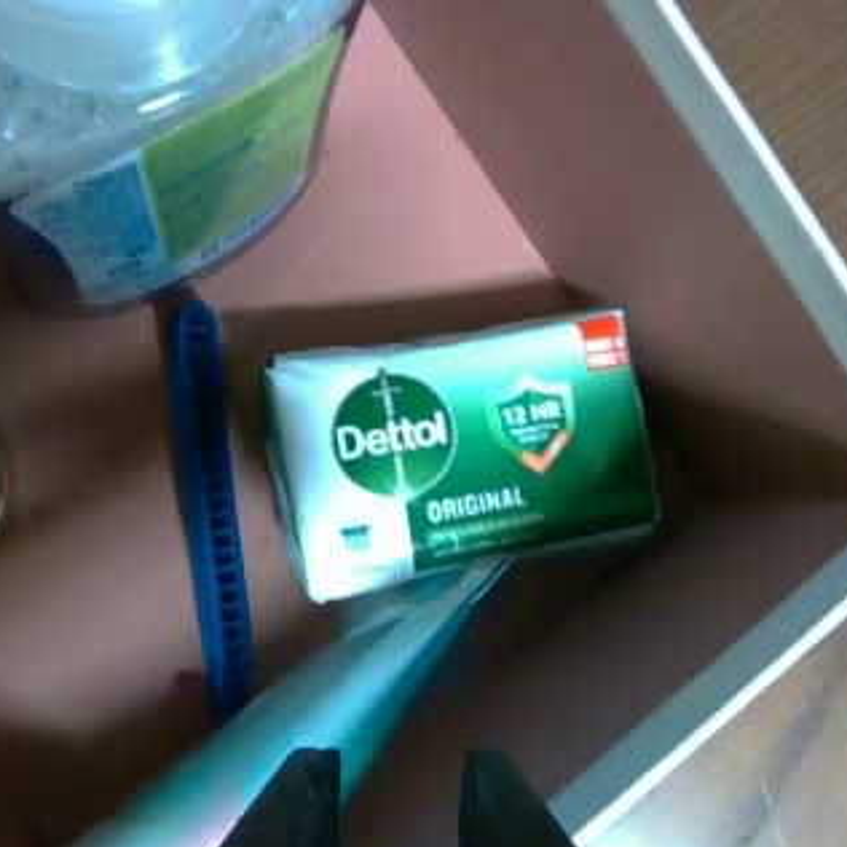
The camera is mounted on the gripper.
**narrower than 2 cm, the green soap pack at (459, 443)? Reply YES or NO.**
NO

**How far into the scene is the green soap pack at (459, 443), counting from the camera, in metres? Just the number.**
0.197

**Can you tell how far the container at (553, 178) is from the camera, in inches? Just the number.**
7.8

